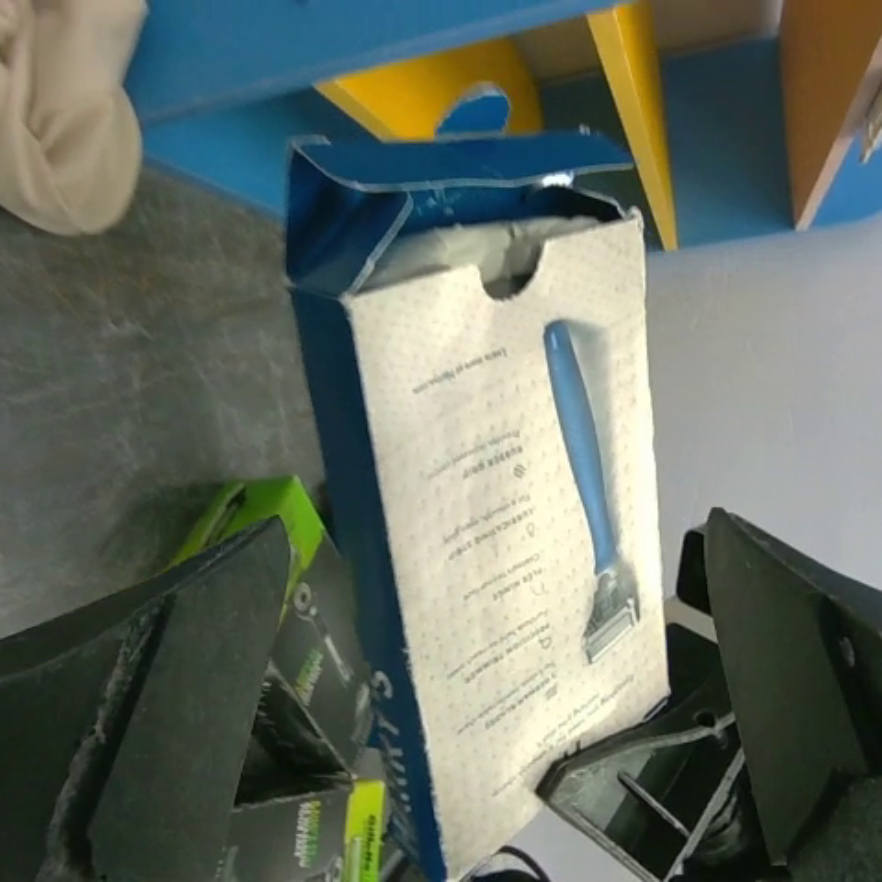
What lateral offset do the fingertips have to make up to be aligned with the beige cloth near (28, 72) in cm? Round it. Use signs: + is right.
-19
how far do I still have to push forward to be even with the beige cloth near (28, 72)
Report lengths in cm. Round it.
23
